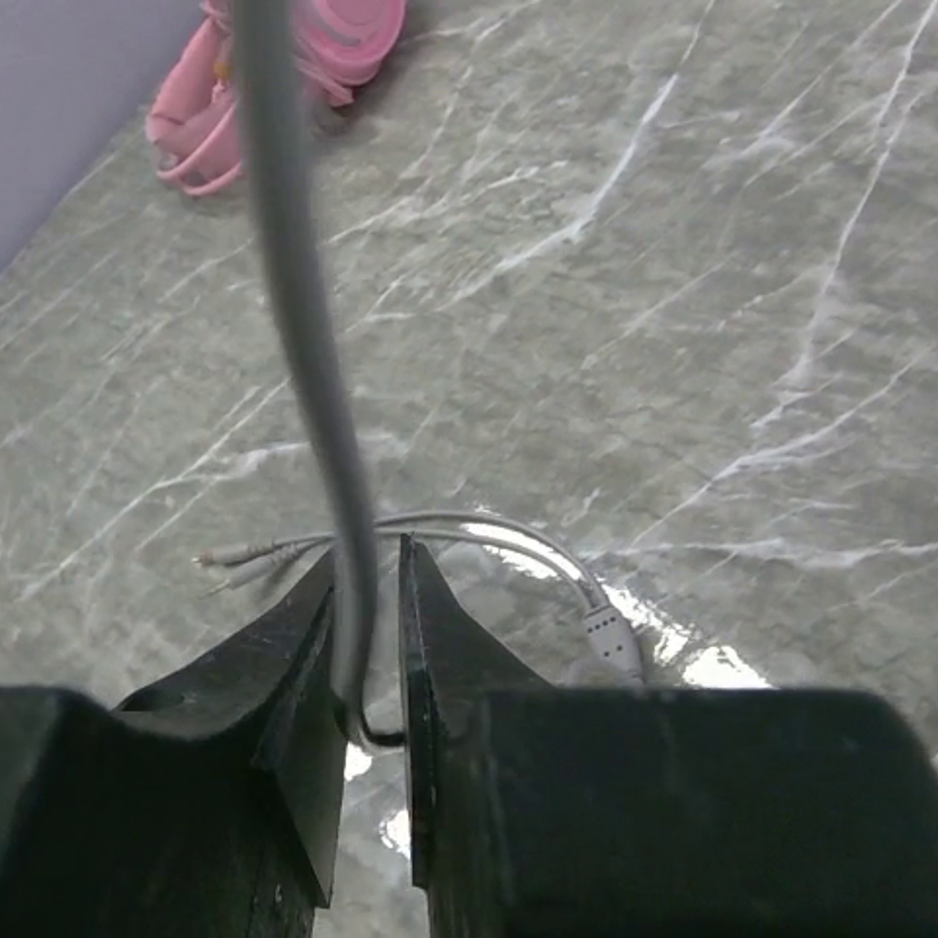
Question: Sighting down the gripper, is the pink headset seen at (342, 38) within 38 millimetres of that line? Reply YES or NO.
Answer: NO.

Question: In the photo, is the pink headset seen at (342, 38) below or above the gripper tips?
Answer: Above.

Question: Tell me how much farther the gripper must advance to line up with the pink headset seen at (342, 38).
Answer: Approximately 402 millimetres.

